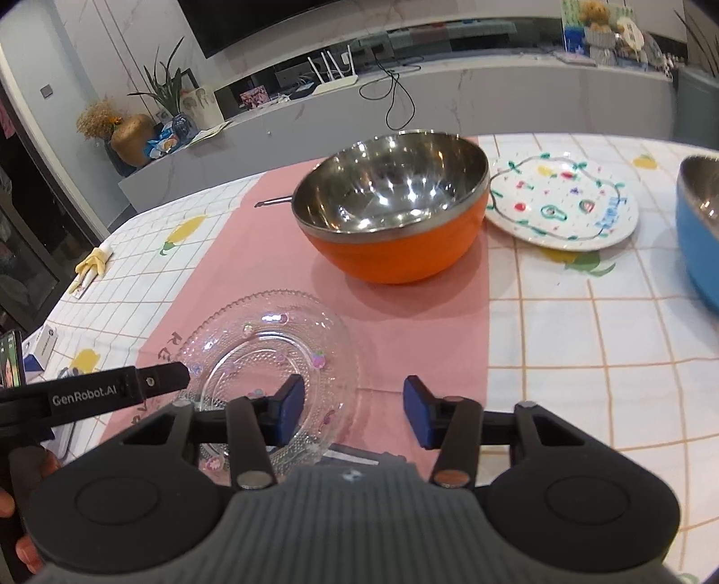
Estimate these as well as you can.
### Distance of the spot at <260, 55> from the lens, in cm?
About 126.2 cm.

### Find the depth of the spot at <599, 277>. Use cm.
About 17.4 cm.

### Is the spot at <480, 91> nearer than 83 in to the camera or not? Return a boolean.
True

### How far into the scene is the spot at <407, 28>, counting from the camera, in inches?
About 42.3 in.

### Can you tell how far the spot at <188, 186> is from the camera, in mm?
About 1687 mm.

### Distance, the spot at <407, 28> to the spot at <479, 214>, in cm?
About 144.3 cm.

